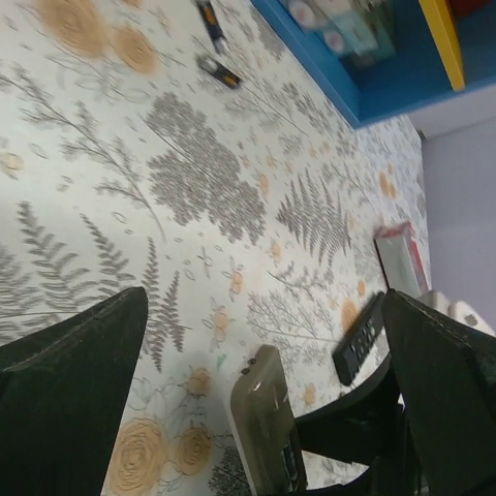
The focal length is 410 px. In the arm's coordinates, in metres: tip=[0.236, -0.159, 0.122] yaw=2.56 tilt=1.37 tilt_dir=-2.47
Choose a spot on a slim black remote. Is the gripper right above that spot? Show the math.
Slim black remote: pixel (349, 355)
Going straight down, the gripper lands at: (95, 322)
Gap right in the image ≈ 0.273 m
Gap up in the image ≈ 0.000 m
Image right, in the arm's axes = (cos(yaw), sin(yaw)) = (cos(2.56), sin(2.56)) = (-0.836, 0.549)
Image up, in the arm's axes = (-sin(yaw), cos(yaw)) = (-0.549, -0.836)
Move = gap right × image right + gap up × image up = 0.273 × (-0.836, 0.549) + 0.000 × (-0.549, -0.836) = (-0.228, 0.150) m
Target = tip + move = (0.236, -0.159) + (-0.228, 0.150) = (0.008, -0.009) m
Distance to move = √((-0.228)² + 0.150²) = 0.273 m
Lined up (within 0.02 m)? 0.273 ≥ 0.02, so no
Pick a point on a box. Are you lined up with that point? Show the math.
Box: pixel (397, 248)
Going straight down, the gripper lands at: (95, 322)
Gap right in the image ≈ 0.394 m
Gap up in the image ≈ 0.145 m
Image right, in the arm's axes = (cos(yaw), sin(yaw)) = (cos(2.56), sin(2.56)) = (-0.836, 0.549)
Image up, in the arm's axes = (-sin(yaw), cos(yaw)) = (-0.549, -0.836)
Move = gap right × image right + gap up × image up = 0.394 × (-0.836, 0.549) + 0.145 × (-0.549, -0.836) = (-0.409, 0.095) m
Target = tip + move = (0.236, -0.159) + (-0.409, 0.095) = (-0.173, -0.064) m
Distance to move = √((-0.409)² + 0.095²) = 0.420 m
Lined up (within 0.02 m)? 0.420 ≥ 0.02, so no
